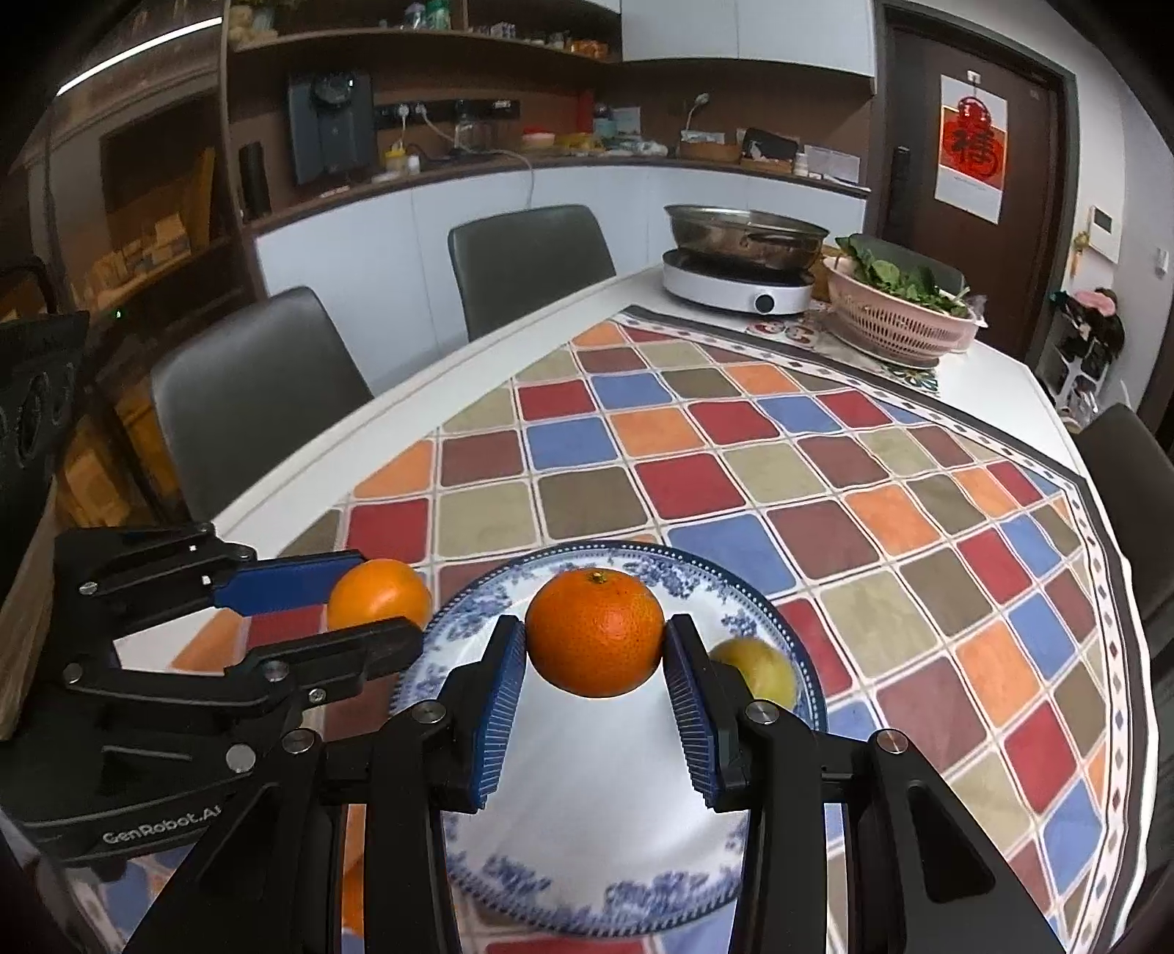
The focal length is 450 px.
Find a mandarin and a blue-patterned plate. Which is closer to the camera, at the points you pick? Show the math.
Mandarin: at (596, 633), depth: about 11.2 cm
Blue-patterned plate: at (778, 624), depth: about 22.7 cm
Compare the depths: 11.2 < 22.7
Answer: mandarin
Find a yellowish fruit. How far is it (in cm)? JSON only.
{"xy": [760, 670], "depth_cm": 17.5}
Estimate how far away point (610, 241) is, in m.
1.458
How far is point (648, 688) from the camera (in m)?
0.216
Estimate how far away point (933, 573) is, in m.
0.259
